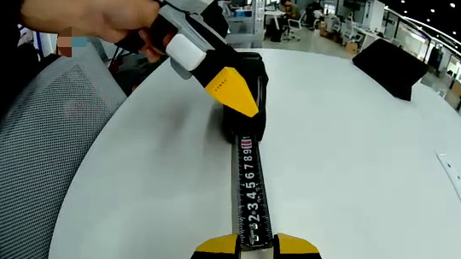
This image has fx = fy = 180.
Q: To pick up the tape measure located at (253,218), how wide is it across? Roughly is fine.
A: roughly 23 millimetres
